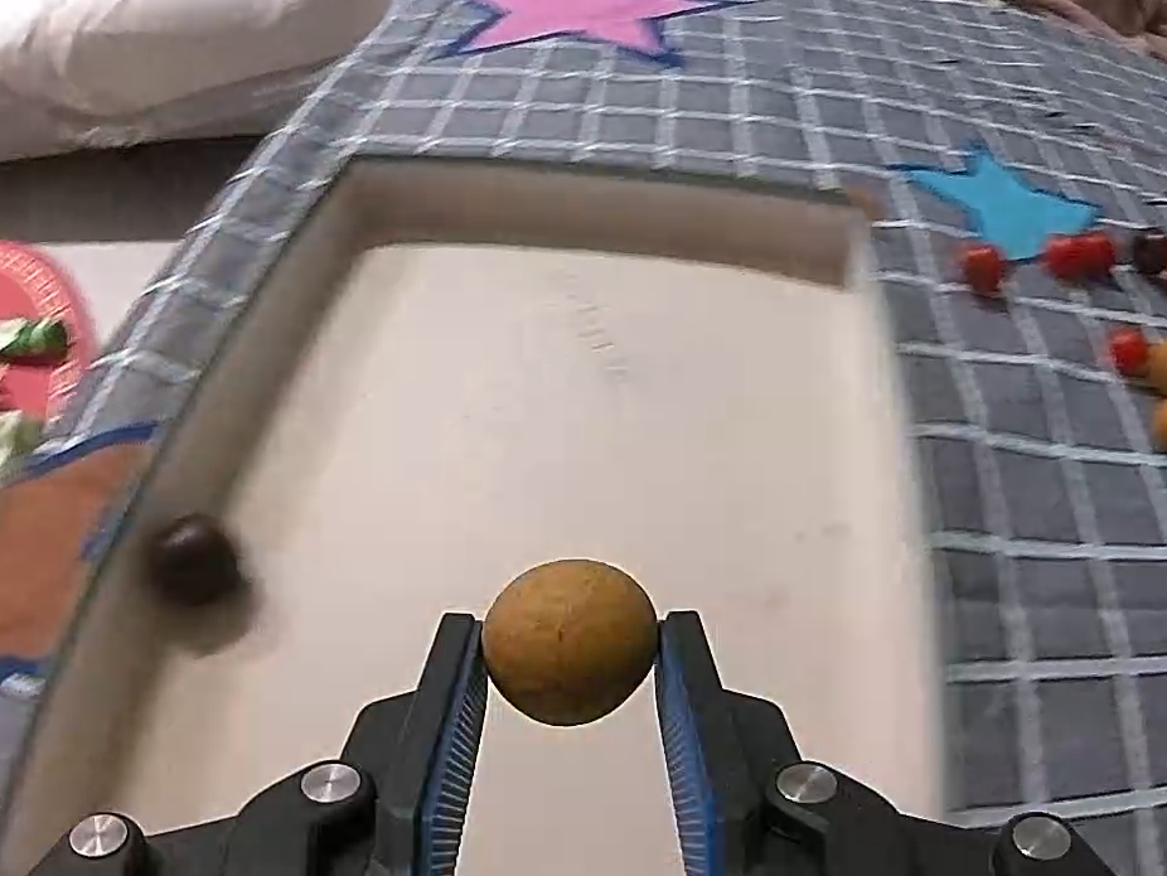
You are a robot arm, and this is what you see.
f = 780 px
(1) Quick check: width of the tan round fruit, in m?
Solution: The true width of the tan round fruit is 0.03 meters.
(2) Of the tan round fruit and the white tray, which one is farther from the camera?
Solution: Comparing how far the white tray and the tan round fruit are from the camera, the farther is the white tray.
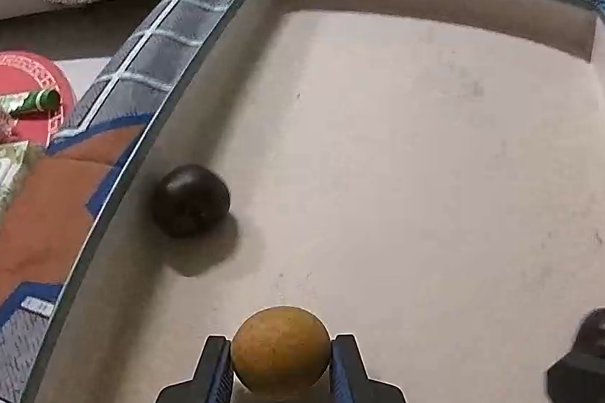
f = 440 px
(3) Of the tan round fruit and the white tray, which one is farther from the camera?
Solution: Comparing how far the white tray and the tan round fruit are from the camera, the farther is the white tray.
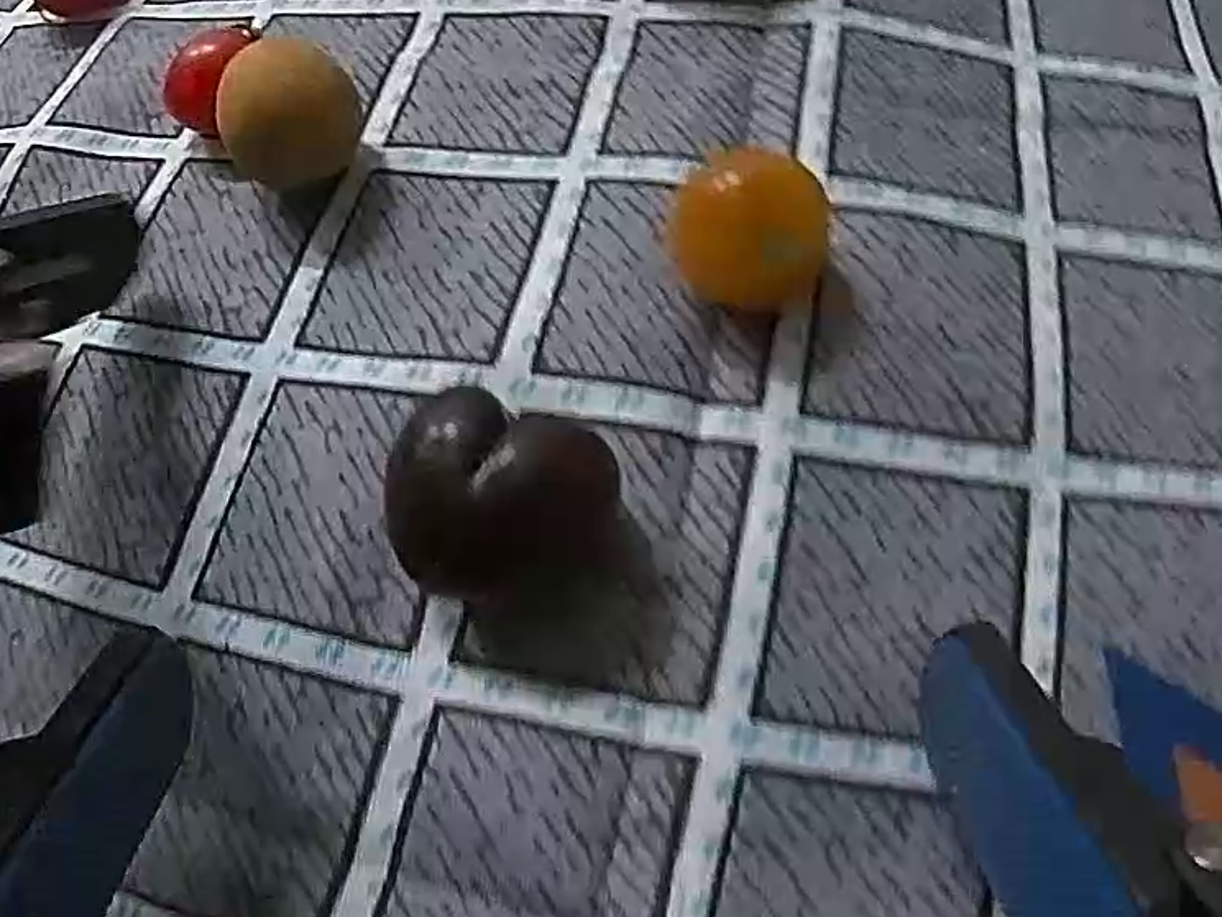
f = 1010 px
(4) Of the red tomato and the small orange fruit near x=753, y=227, which one is farther from the camera?
Solution: Comparing how far the small orange fruit near x=753, y=227 and the red tomato are from the camera, the farther is the red tomato.
